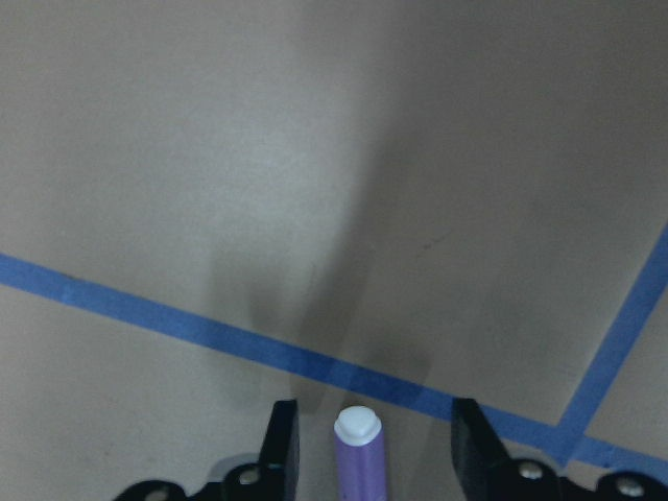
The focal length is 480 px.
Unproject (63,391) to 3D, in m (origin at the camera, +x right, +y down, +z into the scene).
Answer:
(-0.091, 0.047, 0.161)

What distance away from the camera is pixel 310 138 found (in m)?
0.137

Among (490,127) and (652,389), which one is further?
(652,389)

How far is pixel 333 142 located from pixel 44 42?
0.270 feet

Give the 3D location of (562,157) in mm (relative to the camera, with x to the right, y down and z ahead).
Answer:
(65, -27, 139)

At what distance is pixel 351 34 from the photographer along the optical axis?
0.130m

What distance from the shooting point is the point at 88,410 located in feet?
0.536

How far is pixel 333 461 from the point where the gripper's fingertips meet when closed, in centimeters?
2.3

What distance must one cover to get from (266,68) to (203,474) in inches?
5.41

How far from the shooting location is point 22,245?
0.147 m

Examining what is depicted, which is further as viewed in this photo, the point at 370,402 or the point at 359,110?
the point at 370,402

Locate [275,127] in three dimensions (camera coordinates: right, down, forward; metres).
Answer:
(-0.017, -0.035, 0.137)

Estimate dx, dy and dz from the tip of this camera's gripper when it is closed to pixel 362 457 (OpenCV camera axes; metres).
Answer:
(-0.004, 0.007, -0.008)

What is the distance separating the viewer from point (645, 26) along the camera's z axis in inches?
5.07

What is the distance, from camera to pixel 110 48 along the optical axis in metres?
0.131

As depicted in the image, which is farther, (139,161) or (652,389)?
(652,389)

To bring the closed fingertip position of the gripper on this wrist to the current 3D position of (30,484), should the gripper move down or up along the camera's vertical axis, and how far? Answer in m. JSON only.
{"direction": "down", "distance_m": 0.026}

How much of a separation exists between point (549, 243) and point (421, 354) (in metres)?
0.052

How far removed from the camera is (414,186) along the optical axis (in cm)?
14.1

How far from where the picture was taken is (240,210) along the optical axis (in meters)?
0.143

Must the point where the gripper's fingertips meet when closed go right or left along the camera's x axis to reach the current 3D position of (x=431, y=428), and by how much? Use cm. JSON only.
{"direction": "right", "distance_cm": 2.0}

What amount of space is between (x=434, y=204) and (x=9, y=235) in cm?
12.8

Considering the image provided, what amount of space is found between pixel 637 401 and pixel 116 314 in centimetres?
17.4

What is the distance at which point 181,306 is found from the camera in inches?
6.00

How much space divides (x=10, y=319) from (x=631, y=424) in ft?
0.684
